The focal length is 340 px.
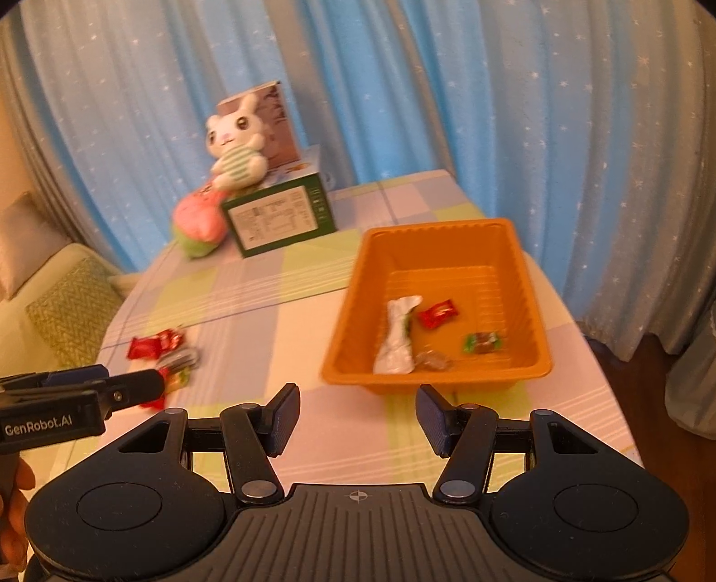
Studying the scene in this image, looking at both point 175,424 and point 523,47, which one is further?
point 523,47

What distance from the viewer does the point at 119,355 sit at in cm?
52.7

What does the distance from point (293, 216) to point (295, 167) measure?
0.113 m

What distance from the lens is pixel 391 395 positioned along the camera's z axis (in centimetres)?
35.4

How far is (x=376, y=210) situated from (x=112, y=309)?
1.196 meters

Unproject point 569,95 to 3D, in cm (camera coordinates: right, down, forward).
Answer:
(52.5, -50.0, 62.6)

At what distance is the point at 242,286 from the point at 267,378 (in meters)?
0.232

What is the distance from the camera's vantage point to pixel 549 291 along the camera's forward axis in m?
0.410

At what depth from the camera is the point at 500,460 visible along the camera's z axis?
250mm

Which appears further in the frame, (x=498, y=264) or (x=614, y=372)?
(x=614, y=372)

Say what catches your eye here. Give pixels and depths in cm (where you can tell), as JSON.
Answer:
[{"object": "red candy", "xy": [438, 314], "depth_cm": 40.6}, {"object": "sofa", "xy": [55, 296]}, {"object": "green candy", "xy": [483, 342], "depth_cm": 35.9}, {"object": "white bunny plush", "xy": [234, 146], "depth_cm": 58.0}, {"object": "silver wrapped snack", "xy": [397, 337], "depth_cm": 38.6}, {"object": "pink plush", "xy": [198, 223], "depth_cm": 66.9}]

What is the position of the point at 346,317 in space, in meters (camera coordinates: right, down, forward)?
(-0.012, 0.029, 0.371)

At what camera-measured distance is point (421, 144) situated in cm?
82.2

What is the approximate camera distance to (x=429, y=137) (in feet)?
2.563

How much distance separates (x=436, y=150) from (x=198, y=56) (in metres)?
0.747

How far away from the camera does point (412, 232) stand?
1.587 feet

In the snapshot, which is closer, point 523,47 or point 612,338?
point 523,47

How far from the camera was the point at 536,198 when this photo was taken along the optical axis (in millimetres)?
811
